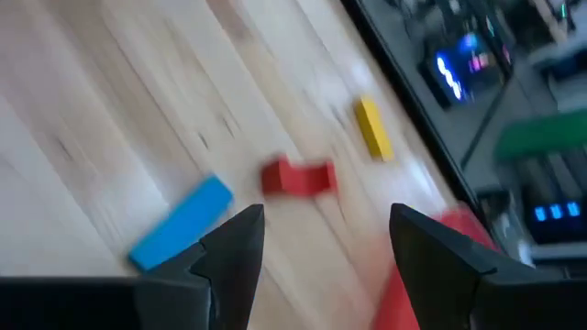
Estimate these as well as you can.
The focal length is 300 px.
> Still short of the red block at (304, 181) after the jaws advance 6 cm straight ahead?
yep
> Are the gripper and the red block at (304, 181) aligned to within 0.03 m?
nope
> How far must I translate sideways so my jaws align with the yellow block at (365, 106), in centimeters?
7.2 cm right
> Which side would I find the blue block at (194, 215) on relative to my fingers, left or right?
left
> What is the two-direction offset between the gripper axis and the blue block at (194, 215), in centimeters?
8.0 cm left; 4.7 cm down
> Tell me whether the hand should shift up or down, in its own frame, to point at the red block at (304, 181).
down
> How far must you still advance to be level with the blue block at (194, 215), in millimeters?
80 mm
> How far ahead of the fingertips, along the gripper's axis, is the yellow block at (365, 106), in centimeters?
27.1 cm
